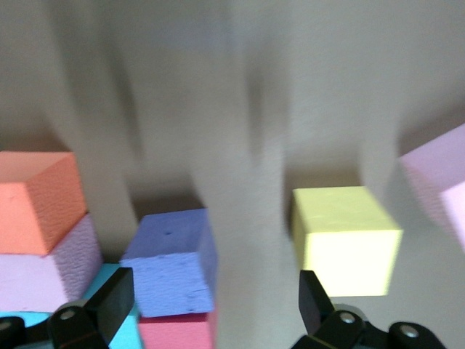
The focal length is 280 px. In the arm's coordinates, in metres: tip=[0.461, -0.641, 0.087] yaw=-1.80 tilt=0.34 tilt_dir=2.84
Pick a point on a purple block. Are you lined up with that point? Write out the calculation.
Purple block: at (171, 257)
Spot straight below the gripper: (225, 203)
Error right in the image ~ -0.036 m
Error up in the image ~ -0.010 m
Image right, in the arm's axes = (cos(yaw), sin(yaw)) = (cos(-1.80), sin(-1.80)) = (-0.227, -0.974)
Image up, in the arm's axes = (-sin(yaw), cos(yaw)) = (0.974, -0.227)
Move = error right * image right + error up * image up = -0.036 * (-0.227, -0.974) + (-0.010) * (0.974, -0.227) = (-0.002, 0.037) m
New position = tip + move = (0.461, -0.641) + (-0.002, 0.037) = (0.459, -0.604) m
Distance to move = sqrt((-0.002)**2 + 0.037**2) = 0.037 m
Lined up (within 0.02 m)? 0.037 >= 0.02, so no
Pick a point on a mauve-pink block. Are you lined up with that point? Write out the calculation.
Mauve-pink block: at (434, 166)
Spot straight below the gripper: (225, 203)
Error right in the image ~ 0.151 m
Error up in the image ~ 0.047 m
Image right, in the arm's axes = (cos(yaw), sin(yaw)) = (cos(-1.80), sin(-1.80)) = (-0.227, -0.974)
Image up, in the arm's axes = (-sin(yaw), cos(yaw)) = (0.974, -0.227)
Move = error right * image right + error up * image up = 0.151 * (-0.227, -0.974) + 0.047 * (0.974, -0.227) = (0.012, -0.158) m
New position = tip + move = (0.461, -0.641) + (0.012, -0.158) = (0.473, -0.799) m
Distance to move = sqrt(0.012**2 + (-0.158)**2) = 0.158 m
Lined up (within 0.02 m)? 0.158 >= 0.02, so no
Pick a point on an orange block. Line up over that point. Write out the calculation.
Orange block: at (42, 203)
Spot straight below the gripper: (225, 203)
Error right in the image ~ -0.126 m
Error up in the image ~ 0.029 m
Image right, in the arm's axes = (cos(yaw), sin(yaw)) = (cos(-1.80), sin(-1.80)) = (-0.227, -0.974)
Image up, in the arm's axes = (-sin(yaw), cos(yaw)) = (0.974, -0.227)
Move = error right * image right + error up * image up = -0.126 * (-0.227, -0.974) + 0.029 * (0.974, -0.227) = (0.057, 0.116) m
New position = tip + move = (0.461, -0.641) + (0.057, 0.116) = (0.518, -0.525) m
Distance to move = sqrt(0.057**2 + 0.116**2) = 0.129 m
Lined up already (within 0.02 m)? 0.129 >= 0.02, so no
